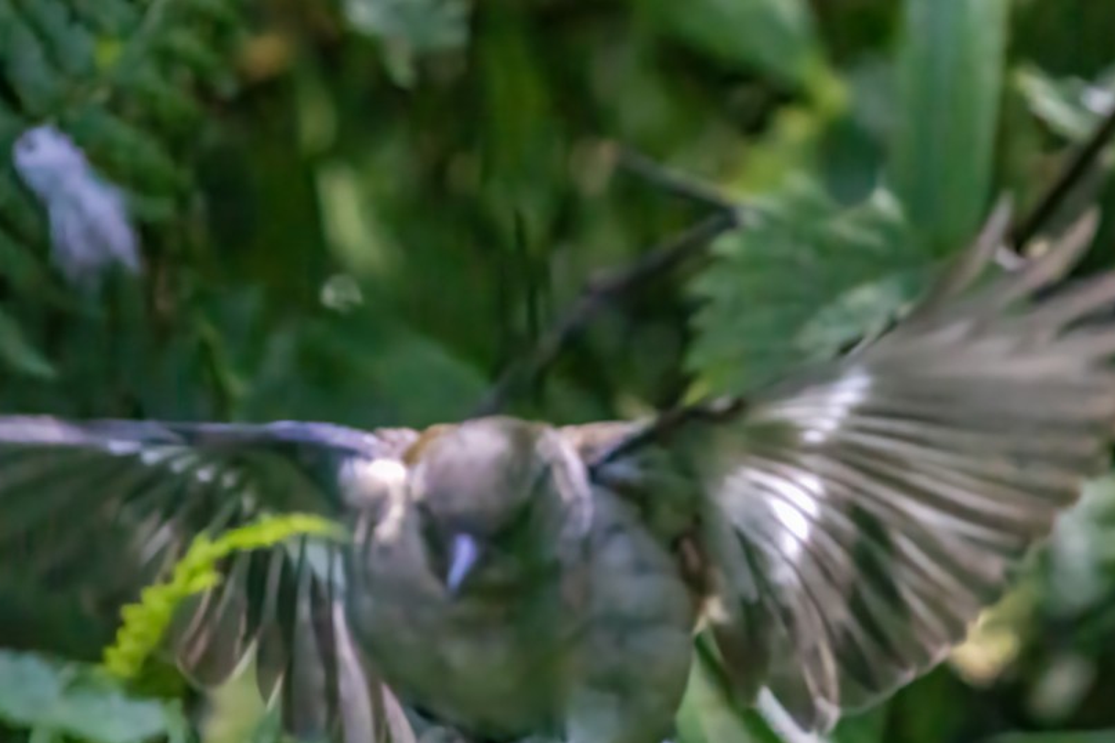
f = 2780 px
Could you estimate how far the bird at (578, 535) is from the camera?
~46.1 centimeters

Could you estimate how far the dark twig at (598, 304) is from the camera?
~58.2 centimeters

